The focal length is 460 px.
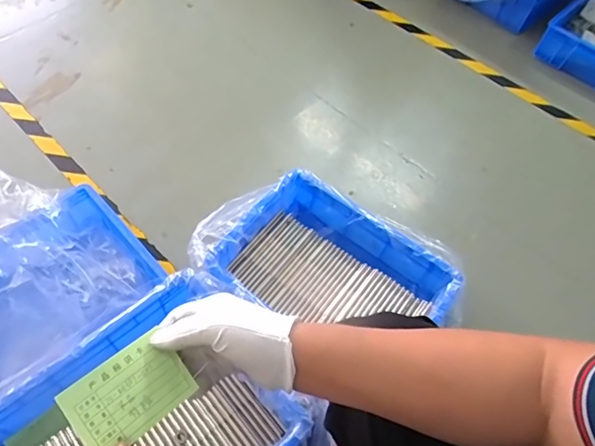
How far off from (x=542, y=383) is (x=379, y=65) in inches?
49.23

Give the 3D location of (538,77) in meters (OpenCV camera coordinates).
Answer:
(0.694, -0.424, 1.390)

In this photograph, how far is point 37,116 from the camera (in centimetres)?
117.1

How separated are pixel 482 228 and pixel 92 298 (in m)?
0.83

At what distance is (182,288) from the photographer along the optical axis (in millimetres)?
725

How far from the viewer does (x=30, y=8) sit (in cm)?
145.0

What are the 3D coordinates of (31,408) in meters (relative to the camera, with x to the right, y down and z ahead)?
(-0.381, 0.266, 0.646)

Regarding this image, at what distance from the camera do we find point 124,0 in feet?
5.04

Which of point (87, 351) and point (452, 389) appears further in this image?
point (87, 351)

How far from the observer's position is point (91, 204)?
95.0 centimetres

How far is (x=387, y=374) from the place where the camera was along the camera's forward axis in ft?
1.20

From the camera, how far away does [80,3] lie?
4.868 feet

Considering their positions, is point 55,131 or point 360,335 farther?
point 55,131

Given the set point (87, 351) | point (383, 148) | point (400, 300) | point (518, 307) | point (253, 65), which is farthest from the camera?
point (253, 65)

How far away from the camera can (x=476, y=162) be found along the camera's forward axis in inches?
48.48

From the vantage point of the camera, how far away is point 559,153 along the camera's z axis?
3.998 ft

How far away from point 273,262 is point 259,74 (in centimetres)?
63.5

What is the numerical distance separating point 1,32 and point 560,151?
166.7cm

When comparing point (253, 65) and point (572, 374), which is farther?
point (253, 65)

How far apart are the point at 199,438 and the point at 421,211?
0.70 metres

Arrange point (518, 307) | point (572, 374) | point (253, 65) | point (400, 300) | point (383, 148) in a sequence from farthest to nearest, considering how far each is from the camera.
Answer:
point (253, 65)
point (383, 148)
point (518, 307)
point (400, 300)
point (572, 374)

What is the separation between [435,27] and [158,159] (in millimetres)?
1105

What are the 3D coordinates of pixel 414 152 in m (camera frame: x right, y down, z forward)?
(0.302, -0.183, 1.227)
